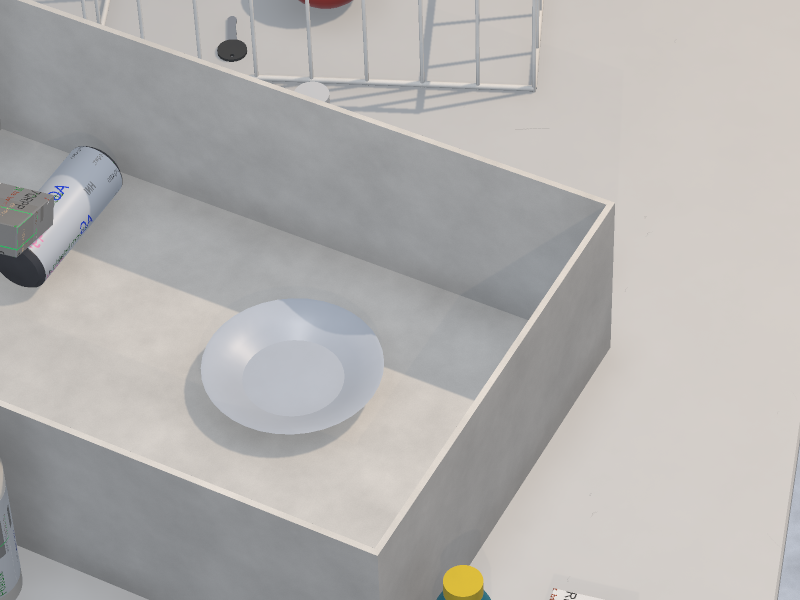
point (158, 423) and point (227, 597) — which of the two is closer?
point (227, 597)

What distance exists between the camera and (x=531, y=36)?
2972mm

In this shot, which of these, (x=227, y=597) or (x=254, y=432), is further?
(x=254, y=432)

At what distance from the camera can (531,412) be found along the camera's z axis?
8.423 ft

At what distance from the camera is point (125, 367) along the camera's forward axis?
106.36 inches

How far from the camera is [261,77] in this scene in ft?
9.630

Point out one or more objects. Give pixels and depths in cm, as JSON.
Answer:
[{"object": "key", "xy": [232, 44], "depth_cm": 297.0}, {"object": "plate", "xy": [292, 366], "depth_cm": 269.2}]

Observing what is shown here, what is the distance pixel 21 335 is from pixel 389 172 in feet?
1.112

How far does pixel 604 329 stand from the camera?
2.674 meters

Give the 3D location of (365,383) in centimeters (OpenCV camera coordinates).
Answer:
(-2.8, 6.8, 266.3)

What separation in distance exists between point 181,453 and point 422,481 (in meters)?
0.312

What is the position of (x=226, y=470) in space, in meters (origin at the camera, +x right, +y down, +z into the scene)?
(-0.139, 0.137, 2.622)

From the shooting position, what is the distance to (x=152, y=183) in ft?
9.348

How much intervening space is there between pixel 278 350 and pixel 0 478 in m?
0.338

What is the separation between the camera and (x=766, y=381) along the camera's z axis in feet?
8.783

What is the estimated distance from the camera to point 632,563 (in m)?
2.550

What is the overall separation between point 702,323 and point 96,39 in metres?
0.562
